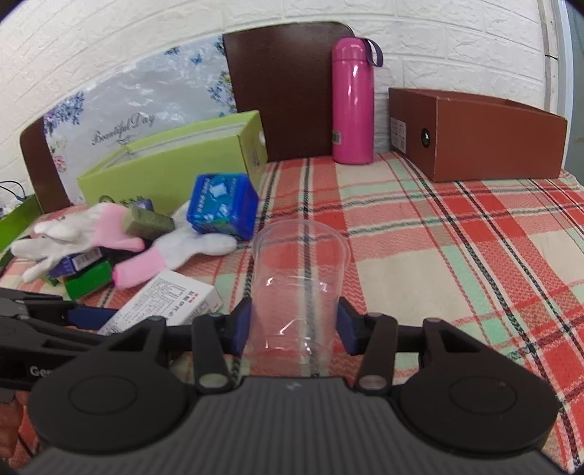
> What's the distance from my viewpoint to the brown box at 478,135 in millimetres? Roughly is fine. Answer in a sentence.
It's 273 mm away.
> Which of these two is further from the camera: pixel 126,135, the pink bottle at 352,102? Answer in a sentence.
Pixel 126,135 is the farther one.
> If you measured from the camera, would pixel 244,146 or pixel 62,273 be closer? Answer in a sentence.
Pixel 62,273 is nearer.
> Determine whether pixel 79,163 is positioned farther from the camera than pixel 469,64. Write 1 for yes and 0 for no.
1
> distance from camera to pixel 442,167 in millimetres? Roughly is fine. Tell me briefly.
Depth: 302 mm.
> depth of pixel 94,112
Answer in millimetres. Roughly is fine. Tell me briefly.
Depth: 407 mm.
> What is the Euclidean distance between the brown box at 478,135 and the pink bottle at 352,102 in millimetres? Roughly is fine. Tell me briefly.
About 184 mm apart.
